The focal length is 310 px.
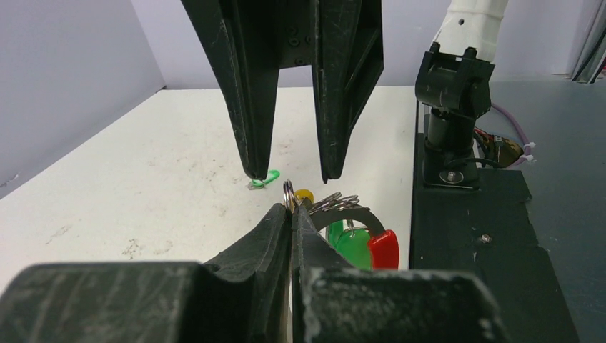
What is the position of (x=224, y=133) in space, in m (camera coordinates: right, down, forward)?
(-0.155, -0.084, 0.626)

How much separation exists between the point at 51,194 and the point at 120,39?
1.479 feet

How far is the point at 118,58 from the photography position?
2.575 feet

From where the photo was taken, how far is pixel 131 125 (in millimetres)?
725

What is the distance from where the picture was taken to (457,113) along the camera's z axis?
1.310ft

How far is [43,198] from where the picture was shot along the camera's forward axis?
1.756 feet

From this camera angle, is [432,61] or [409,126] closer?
[432,61]

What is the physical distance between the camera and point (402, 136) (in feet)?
1.742

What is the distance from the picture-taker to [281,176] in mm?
489

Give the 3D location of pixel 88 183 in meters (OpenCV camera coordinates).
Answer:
(-0.384, 0.014, 0.553)

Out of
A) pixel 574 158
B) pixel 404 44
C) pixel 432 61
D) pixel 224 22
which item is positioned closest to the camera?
pixel 224 22

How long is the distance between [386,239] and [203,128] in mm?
565

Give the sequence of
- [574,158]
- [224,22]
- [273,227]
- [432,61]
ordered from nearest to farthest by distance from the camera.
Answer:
[273,227], [224,22], [432,61], [574,158]

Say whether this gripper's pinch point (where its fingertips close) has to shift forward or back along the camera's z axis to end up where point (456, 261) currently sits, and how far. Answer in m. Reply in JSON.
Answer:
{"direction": "forward", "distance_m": 0.180}

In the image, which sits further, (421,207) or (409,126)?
(409,126)

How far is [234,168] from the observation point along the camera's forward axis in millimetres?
524

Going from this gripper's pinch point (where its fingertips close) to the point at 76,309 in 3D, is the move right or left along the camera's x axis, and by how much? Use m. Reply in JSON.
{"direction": "left", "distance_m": 0.018}

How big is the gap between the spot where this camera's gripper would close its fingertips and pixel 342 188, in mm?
306

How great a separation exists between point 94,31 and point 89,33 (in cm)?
1.4

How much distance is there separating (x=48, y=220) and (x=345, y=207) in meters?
0.534

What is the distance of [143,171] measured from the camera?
0.559 m

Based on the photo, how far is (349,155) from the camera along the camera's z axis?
51.0 cm

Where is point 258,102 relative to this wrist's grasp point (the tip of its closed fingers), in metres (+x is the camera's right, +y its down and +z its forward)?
(-0.016, -0.052, 0.000)

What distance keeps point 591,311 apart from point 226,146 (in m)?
0.538

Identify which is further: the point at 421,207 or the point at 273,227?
the point at 421,207

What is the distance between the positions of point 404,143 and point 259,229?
1.493 feet

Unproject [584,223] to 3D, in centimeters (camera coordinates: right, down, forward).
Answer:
(31.8, 5.4, 34.4)
